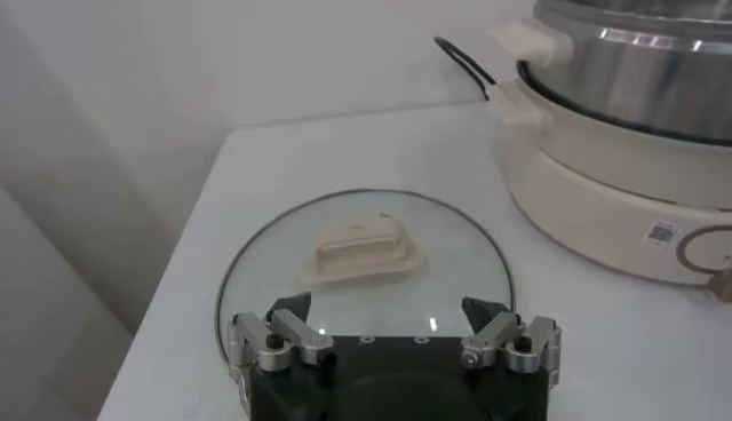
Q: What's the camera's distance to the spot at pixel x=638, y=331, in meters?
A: approx. 0.304 m
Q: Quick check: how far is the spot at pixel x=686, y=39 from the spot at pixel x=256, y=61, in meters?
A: approx. 0.511 m
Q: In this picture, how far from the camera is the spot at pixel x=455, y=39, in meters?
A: approx. 0.574 m
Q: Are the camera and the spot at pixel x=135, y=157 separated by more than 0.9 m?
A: no
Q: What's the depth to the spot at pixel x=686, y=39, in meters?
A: approx. 0.234 m
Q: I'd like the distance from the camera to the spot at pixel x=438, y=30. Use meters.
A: approx. 0.564 m
